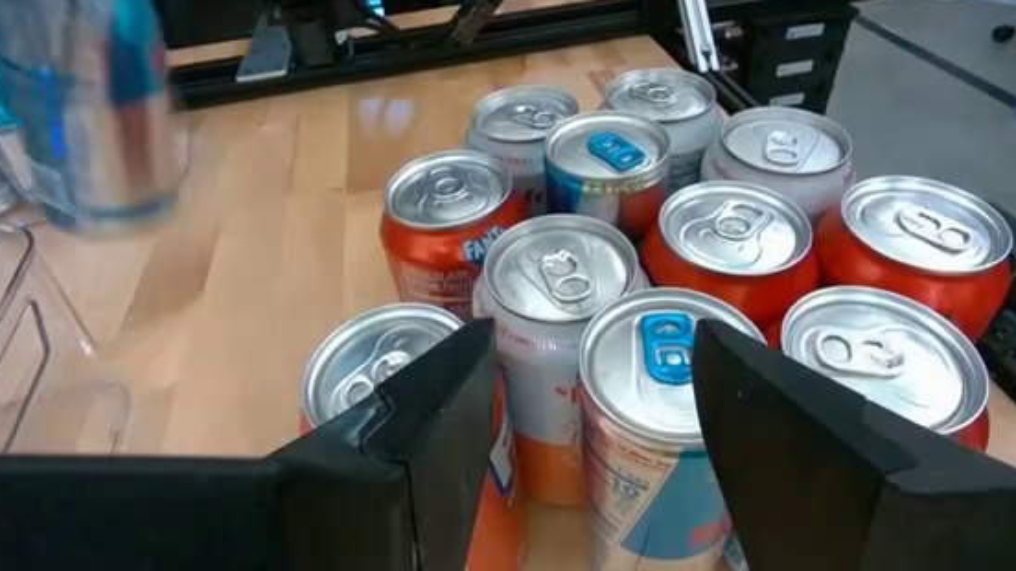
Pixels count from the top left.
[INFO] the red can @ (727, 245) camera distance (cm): 21.7
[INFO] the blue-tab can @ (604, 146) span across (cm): 5.3
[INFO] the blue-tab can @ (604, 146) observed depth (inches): 9.7
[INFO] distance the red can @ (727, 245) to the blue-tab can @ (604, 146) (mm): 65
